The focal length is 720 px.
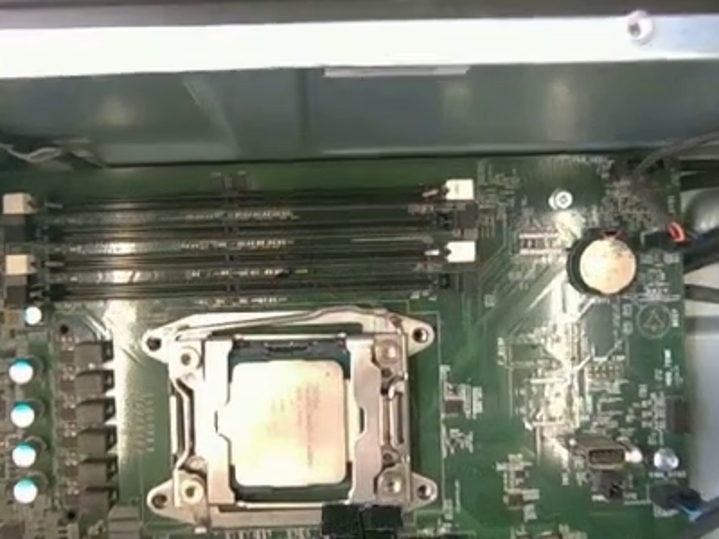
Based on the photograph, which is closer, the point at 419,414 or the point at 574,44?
the point at 574,44

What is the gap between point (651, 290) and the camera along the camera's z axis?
26.3 centimetres

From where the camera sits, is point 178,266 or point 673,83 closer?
point 673,83

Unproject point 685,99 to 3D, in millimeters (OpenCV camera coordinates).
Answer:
(86, -45, 193)

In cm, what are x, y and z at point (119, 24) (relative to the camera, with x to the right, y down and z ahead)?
(-3.5, -3.6, 10.2)

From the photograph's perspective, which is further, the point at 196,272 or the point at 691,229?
the point at 691,229

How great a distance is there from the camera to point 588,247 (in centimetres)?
25.5

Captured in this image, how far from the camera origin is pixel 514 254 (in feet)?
0.848

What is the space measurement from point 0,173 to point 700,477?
0.924 ft

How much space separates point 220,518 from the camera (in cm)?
25.0

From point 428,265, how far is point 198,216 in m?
0.083

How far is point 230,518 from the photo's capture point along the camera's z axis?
9.85 inches

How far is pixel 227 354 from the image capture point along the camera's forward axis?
245 millimetres

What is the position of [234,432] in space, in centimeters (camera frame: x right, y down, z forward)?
(-4.3, 5.6, 24.4)

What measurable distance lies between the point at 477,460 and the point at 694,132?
132 millimetres

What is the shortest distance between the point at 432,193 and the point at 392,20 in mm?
148

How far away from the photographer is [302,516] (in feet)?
0.824

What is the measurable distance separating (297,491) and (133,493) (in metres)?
0.058

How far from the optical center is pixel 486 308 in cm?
25.8

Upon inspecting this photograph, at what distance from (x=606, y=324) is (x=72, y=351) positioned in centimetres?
19.1

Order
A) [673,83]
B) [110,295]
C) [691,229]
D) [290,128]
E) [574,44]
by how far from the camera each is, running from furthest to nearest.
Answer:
[691,229]
[110,295]
[290,128]
[673,83]
[574,44]

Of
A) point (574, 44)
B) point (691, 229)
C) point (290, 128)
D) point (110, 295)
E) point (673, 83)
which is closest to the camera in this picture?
point (574, 44)

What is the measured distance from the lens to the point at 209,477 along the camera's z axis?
0.802ft
